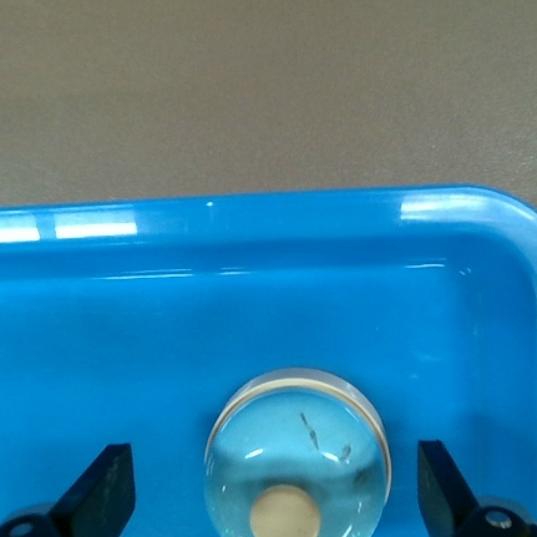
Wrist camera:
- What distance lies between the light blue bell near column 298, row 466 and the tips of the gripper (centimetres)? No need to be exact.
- Approximately 3 centimetres.
